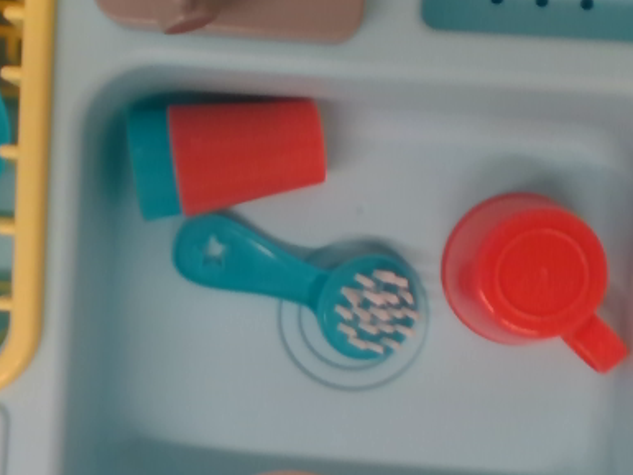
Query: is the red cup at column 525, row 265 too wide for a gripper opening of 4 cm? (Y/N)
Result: Y.
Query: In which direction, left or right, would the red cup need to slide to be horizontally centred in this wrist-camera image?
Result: Left.
